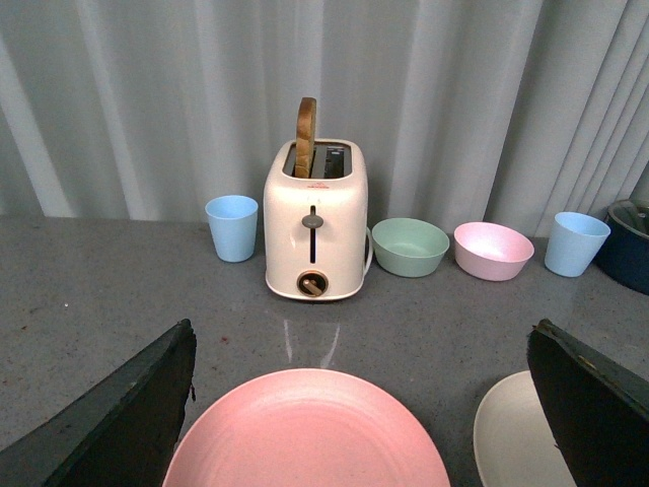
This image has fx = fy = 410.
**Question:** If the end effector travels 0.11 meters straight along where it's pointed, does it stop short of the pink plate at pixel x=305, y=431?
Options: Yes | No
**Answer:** Yes

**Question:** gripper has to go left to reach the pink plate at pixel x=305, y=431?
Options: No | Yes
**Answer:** Yes

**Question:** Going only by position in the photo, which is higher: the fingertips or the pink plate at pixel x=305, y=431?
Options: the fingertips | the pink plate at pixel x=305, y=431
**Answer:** the fingertips

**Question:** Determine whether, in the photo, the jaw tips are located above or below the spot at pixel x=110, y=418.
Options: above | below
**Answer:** above

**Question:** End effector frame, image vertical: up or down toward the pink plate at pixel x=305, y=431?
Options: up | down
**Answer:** down

